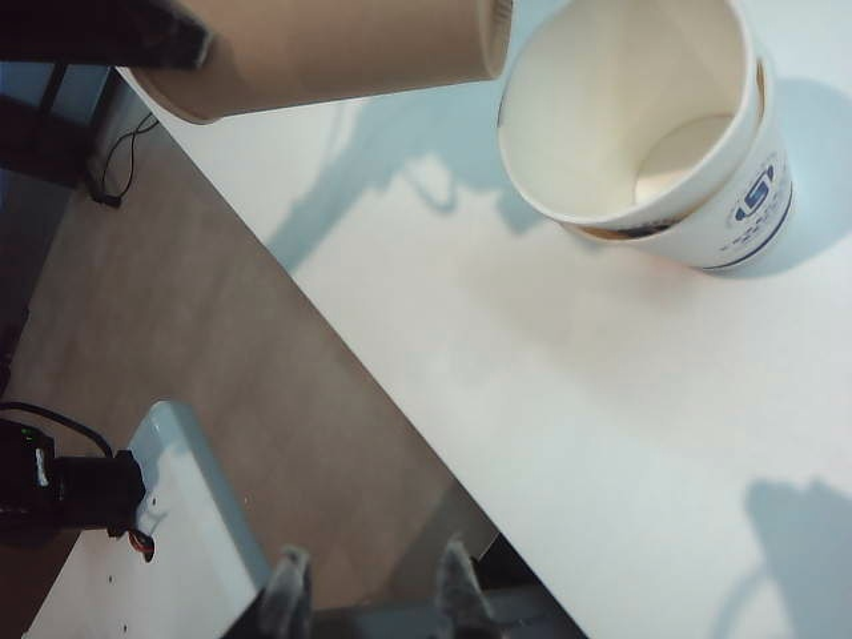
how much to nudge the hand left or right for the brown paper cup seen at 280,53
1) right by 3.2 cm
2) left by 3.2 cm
2
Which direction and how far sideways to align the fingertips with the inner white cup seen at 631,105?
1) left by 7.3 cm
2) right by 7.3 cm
2
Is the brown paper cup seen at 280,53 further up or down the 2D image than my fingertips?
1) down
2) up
2
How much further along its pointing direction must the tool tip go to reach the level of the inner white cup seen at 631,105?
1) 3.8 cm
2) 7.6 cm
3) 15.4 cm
3
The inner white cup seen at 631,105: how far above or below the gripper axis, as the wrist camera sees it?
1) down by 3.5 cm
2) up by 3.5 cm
2
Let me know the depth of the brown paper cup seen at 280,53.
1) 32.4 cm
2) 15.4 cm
2
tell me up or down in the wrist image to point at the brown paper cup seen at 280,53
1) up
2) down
1
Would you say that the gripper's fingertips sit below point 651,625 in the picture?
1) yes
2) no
2
